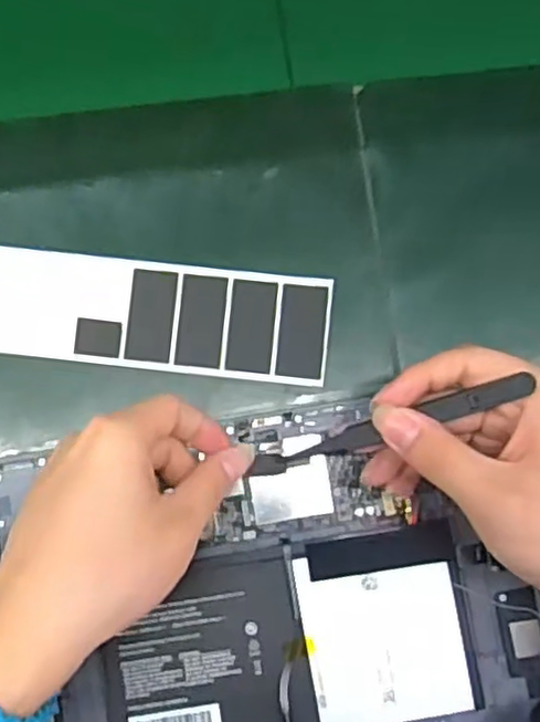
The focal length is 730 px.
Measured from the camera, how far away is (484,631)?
1.168 feet

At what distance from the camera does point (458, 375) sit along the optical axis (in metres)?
0.31

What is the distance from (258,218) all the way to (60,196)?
0.11 metres

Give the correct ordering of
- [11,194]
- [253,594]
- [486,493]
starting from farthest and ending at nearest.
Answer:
1. [11,194]
2. [253,594]
3. [486,493]

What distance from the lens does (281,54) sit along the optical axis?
433 millimetres

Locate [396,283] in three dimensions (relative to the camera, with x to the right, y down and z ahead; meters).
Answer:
(0.068, -0.041, 0.402)

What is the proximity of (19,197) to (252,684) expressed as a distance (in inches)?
11.01

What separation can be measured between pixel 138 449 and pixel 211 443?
54mm

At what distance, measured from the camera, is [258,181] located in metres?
0.40

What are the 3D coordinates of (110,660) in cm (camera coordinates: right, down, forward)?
(-7.6, 14.3, 33.9)

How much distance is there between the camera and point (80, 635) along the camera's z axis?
26.4 cm

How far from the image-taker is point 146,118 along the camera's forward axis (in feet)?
1.29

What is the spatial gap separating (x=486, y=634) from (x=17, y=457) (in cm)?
24.3

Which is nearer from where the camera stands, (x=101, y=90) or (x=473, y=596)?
(x=473, y=596)

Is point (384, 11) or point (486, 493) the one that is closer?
point (486, 493)

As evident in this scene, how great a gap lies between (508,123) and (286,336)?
0.17 meters

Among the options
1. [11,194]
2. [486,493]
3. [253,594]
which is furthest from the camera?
[11,194]

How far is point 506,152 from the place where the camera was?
16.22 inches

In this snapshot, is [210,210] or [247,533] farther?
[210,210]

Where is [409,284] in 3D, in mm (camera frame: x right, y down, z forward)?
(75, -41, 403)

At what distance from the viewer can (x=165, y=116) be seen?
0.39 m

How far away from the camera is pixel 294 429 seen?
0.36m

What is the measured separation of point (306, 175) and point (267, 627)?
0.24m
